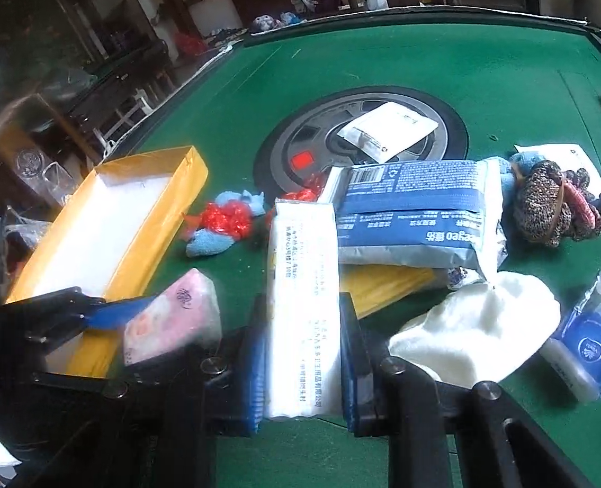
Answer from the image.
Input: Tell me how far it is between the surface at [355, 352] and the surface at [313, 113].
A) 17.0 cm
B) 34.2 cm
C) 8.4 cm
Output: B
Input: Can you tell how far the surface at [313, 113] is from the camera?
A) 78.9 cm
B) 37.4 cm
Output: B
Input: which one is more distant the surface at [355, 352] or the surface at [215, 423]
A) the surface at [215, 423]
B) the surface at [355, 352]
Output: B
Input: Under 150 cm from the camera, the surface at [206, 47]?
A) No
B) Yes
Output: A
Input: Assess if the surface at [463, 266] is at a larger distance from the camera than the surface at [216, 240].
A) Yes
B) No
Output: B
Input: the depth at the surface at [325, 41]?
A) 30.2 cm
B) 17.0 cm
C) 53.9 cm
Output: C
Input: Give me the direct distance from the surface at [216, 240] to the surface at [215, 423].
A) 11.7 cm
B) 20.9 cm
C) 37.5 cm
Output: B
